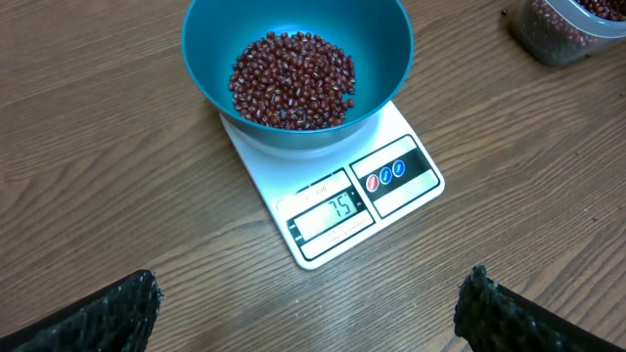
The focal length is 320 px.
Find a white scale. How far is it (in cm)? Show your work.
Location: (339, 189)
Edges: (262, 196), (404, 118)
Size in the image = √((404 − 262)² + (196 − 118)²) = 162 px
Physical size ≈ 15.0 cm
Distance = focal length × physical size ÷ size in the image = 320 × 15.0 ÷ 162 = 29.6 cm
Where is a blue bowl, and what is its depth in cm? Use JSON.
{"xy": [364, 25], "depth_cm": 27.8}
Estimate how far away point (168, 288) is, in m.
0.256
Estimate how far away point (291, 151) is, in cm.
25.2
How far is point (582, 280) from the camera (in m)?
0.278
